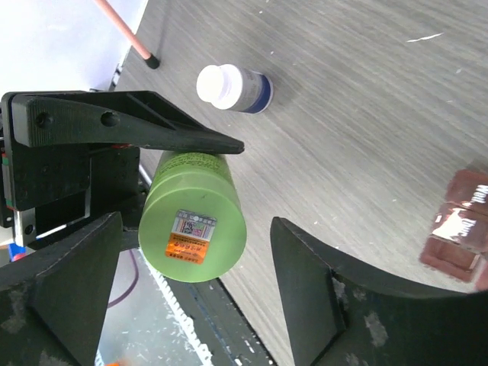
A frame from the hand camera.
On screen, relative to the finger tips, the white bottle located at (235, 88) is higher.
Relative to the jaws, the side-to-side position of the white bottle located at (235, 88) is 0.041 m to the right.
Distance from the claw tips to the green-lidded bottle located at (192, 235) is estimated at 0.007 m.
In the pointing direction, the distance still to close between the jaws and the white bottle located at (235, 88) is 0.228 m.
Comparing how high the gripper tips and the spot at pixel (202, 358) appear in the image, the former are higher.
